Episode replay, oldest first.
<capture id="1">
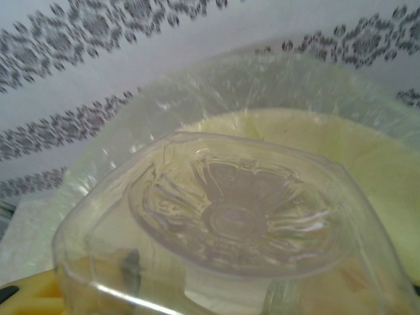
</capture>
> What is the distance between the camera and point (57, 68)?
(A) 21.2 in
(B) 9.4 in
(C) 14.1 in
(C)
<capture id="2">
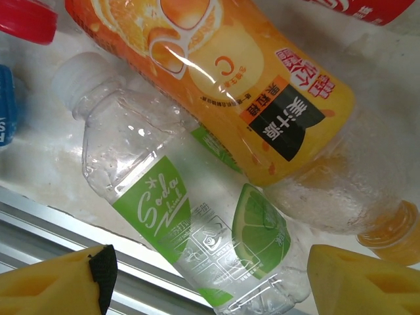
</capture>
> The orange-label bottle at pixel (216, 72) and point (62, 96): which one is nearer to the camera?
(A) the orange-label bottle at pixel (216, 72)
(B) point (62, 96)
(A)
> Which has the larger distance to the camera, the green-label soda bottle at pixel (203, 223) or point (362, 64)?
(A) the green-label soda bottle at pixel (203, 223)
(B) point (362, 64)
(B)
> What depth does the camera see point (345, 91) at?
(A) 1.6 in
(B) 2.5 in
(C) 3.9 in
(C)
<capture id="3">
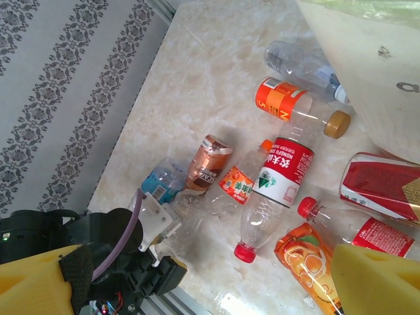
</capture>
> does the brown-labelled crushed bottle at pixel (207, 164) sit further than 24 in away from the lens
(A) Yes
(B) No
(B)
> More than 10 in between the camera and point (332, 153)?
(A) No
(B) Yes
(B)
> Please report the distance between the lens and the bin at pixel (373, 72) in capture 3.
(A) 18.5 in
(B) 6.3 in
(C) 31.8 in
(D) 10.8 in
(B)
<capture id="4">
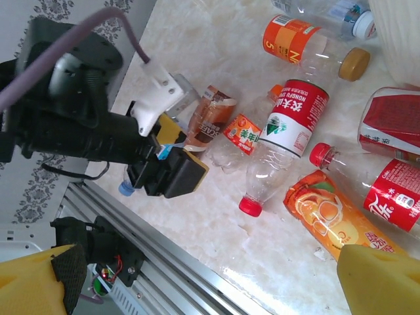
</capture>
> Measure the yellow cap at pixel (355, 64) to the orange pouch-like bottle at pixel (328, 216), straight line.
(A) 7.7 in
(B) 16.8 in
(A)
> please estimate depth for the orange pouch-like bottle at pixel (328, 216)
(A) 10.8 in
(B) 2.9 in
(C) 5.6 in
(A)
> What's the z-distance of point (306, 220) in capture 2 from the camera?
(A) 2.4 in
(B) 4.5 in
(B)
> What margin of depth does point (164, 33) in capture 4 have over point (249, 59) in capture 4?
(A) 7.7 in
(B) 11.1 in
(A)
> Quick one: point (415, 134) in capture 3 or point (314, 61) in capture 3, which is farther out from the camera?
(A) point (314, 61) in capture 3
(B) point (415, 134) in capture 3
(A)
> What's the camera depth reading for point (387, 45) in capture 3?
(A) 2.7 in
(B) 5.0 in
(B)
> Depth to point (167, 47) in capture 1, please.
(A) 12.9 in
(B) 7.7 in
(A)
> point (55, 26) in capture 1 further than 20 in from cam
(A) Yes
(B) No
(B)
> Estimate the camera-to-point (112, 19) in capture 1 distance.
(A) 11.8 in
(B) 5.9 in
(A)
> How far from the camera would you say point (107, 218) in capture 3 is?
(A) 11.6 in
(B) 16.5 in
(A)
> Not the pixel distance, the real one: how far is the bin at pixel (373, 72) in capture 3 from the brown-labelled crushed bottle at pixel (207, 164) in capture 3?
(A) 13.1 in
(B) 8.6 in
(A)
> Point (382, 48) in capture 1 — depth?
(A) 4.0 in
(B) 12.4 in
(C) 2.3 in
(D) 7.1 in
(B)
